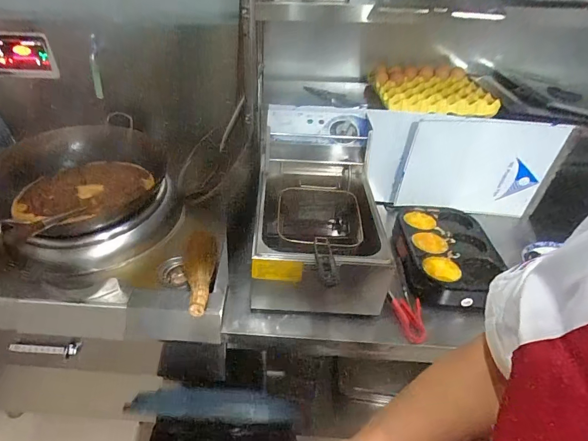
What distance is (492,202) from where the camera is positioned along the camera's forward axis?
120.3 cm

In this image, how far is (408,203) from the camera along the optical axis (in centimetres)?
121.9

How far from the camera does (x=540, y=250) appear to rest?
105.2cm

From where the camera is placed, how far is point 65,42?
1073 millimetres

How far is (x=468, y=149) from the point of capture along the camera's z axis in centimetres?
109.3

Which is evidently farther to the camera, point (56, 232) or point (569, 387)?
point (56, 232)

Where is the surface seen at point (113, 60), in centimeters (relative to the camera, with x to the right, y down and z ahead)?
(-57.0, -50.5, 114.1)

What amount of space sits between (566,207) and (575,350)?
115.5 cm

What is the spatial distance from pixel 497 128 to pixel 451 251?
1.231ft

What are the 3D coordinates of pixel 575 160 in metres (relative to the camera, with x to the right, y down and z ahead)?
(0.757, -0.162, 1.097)

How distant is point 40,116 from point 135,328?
100.2 centimetres

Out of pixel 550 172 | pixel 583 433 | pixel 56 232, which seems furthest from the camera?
pixel 550 172

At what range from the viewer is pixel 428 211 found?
1.10 meters

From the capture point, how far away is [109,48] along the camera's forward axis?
109.8 cm

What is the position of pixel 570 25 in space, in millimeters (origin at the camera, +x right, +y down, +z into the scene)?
(787, -559, 1160)

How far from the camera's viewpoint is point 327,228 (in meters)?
1.12

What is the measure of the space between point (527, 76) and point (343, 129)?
0.67m

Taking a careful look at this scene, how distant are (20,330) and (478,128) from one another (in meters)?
1.26

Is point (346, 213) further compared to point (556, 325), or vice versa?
point (346, 213)

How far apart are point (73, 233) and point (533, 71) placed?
1.44 meters

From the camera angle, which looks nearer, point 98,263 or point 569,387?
point 569,387

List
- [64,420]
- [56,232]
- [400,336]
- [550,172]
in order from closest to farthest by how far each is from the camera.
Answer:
[400,336] → [56,232] → [550,172] → [64,420]

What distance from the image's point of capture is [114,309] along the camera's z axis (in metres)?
0.81
